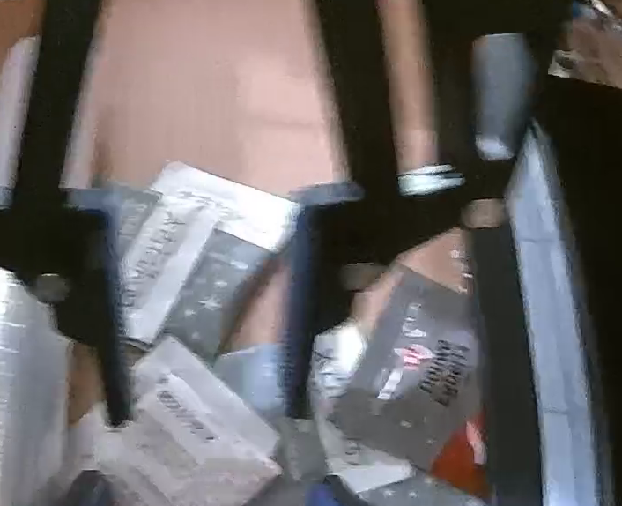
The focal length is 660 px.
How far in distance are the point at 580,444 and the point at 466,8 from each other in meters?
0.120

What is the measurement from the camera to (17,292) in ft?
0.508

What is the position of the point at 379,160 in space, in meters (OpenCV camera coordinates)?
(0.011, -0.014, 0.102)

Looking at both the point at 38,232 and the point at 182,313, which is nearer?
the point at 38,232

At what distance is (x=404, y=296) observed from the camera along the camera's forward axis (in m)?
0.197

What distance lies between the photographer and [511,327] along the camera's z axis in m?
0.185

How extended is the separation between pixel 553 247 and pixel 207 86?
5.42 inches

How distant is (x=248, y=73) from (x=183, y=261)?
0.302 ft

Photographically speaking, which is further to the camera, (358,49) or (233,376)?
(233,376)

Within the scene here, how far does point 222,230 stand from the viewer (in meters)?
0.203

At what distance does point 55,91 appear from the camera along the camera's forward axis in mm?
85

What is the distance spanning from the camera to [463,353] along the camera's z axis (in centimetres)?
18.6

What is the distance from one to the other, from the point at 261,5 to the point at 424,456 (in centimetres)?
20.2

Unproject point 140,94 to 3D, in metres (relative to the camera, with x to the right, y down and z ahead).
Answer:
(-0.062, -0.061, 0.238)

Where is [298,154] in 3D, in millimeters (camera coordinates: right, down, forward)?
(-4, -34, 228)

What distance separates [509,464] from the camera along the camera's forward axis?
0.163 meters

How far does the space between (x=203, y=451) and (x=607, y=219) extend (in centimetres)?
13.9

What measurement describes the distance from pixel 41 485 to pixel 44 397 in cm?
2.2

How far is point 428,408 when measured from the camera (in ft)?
0.579

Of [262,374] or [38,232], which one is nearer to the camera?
[38,232]

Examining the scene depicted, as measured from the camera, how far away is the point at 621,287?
17.9 cm
